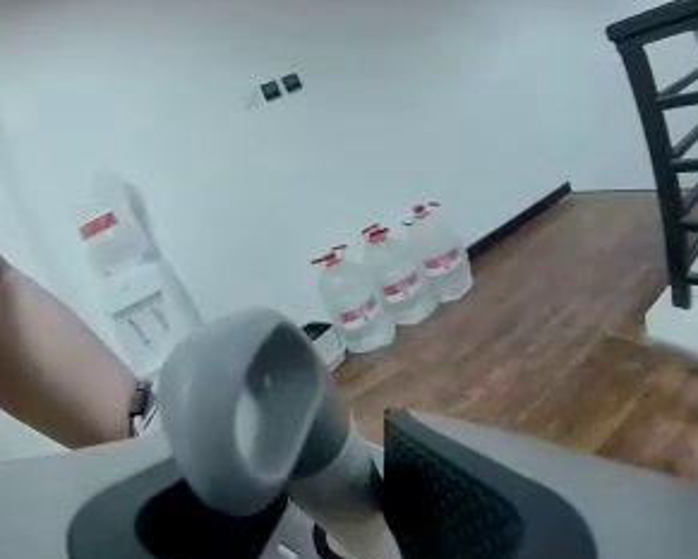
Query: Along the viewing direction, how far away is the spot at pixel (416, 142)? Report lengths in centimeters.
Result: 199
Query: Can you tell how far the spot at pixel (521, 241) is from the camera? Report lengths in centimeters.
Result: 217
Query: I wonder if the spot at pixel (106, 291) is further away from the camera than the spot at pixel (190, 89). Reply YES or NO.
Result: NO
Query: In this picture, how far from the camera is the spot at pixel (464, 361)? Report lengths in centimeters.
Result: 145
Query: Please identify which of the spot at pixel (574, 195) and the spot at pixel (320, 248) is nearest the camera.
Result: spot at pixel (320, 248)
